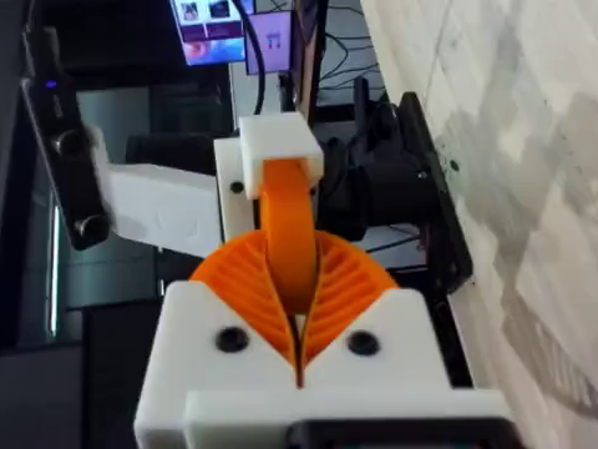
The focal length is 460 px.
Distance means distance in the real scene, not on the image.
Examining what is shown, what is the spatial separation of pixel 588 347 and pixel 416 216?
186 mm

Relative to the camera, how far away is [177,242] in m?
0.301

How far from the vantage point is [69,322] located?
8.753 ft

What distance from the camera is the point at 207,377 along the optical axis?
0.124 meters

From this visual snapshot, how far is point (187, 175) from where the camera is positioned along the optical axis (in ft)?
0.989

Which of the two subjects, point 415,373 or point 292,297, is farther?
point 292,297

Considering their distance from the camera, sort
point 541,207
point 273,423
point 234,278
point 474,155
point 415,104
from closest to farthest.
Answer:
point 273,423
point 234,278
point 541,207
point 474,155
point 415,104

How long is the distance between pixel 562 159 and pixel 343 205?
18.5 cm

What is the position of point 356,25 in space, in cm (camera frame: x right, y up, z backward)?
(27.1, 93.3, -212.6)

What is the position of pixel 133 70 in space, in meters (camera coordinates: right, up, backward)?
(-1.014, 0.946, -2.763)

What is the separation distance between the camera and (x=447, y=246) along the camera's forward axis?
1.310ft

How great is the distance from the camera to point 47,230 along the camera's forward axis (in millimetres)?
2725

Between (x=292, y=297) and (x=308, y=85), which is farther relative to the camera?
(x=308, y=85)

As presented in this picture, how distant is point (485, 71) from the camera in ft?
1.081

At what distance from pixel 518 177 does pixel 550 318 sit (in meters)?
0.092

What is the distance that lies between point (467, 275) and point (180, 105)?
10.743ft

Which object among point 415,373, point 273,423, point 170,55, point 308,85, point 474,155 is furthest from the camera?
point 170,55

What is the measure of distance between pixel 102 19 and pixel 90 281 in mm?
1621

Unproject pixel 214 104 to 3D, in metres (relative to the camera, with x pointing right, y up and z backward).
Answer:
(-0.632, 0.904, -3.393)

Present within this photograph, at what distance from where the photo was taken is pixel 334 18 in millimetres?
2107

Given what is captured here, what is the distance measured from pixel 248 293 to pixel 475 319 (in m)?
0.290

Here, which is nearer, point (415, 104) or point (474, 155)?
point (474, 155)

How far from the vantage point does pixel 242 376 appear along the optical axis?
124 millimetres
